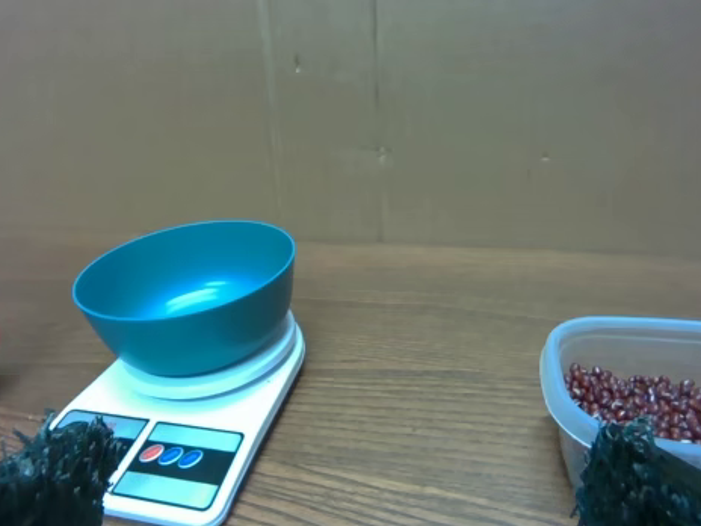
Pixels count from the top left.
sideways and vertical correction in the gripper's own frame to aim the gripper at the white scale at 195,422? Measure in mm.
110 to the left / 164 down
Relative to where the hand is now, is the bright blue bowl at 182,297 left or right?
left
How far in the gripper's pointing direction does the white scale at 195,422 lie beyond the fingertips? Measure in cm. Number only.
19.0
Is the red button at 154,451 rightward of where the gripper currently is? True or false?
false
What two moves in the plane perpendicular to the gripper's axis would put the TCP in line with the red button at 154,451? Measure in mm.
131 to the left / 169 down
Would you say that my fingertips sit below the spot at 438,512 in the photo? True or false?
false
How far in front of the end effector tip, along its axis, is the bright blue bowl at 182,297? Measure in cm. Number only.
32.5
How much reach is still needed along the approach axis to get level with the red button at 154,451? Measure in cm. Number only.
16.7
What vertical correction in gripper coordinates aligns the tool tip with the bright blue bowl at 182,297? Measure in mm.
138 down
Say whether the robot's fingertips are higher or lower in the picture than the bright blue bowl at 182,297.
lower
